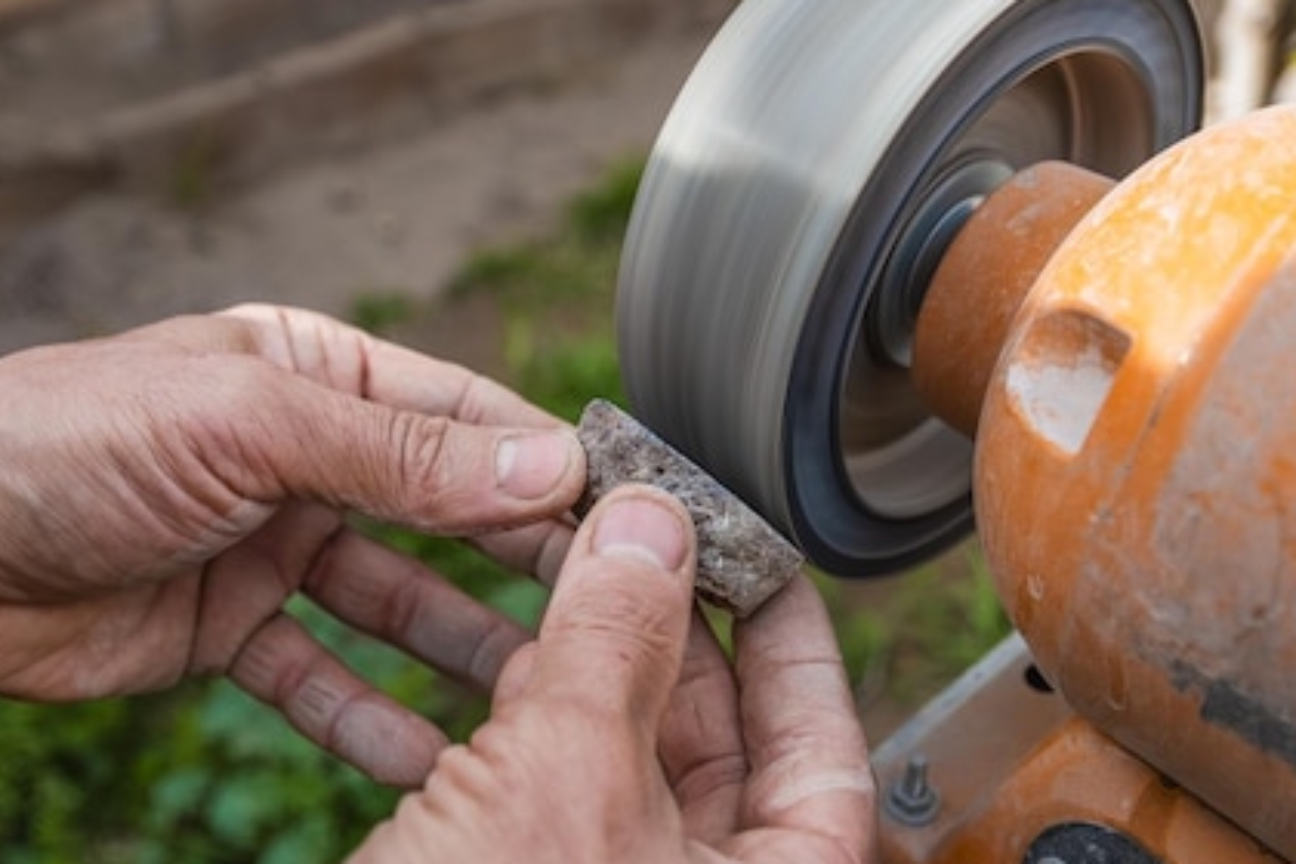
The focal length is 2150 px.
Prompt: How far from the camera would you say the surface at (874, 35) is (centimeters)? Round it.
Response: Looks like 38 cm.

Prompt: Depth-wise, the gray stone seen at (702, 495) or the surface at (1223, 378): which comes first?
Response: That's the surface at (1223, 378).

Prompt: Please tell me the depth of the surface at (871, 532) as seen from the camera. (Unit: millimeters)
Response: 435 mm, roughly.

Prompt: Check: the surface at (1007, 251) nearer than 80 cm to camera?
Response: yes

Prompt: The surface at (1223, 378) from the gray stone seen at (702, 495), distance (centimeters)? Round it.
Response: ~10 cm

